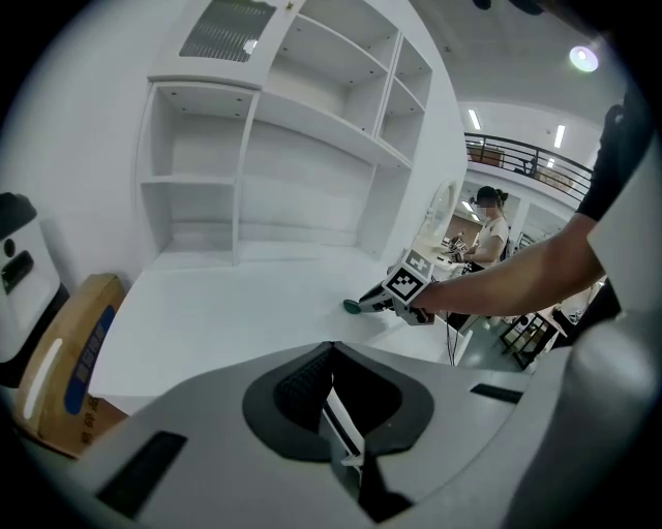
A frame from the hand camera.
What's the front-to-back distance from point <382, 330> to point <421, 188>, relative to the camera?
1: 774 mm
2: 478 mm
1

How far is point <363, 144> located from point <435, 183>?
1: 1162 mm
2: 601 mm
1

Tell me the distance from the viewpoint to point <199, 296>.
1: 155 mm
2: 302 mm
2

